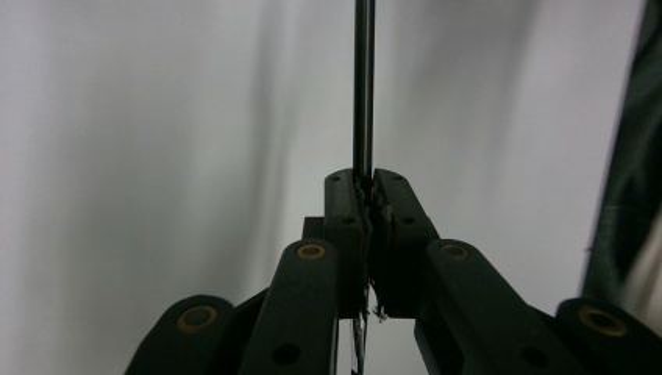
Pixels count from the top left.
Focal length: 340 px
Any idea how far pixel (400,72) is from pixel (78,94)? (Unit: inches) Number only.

6.5

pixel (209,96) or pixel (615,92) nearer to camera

pixel (209,96)

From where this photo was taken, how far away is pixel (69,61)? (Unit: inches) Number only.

6.4

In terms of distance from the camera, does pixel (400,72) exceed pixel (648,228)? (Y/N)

N

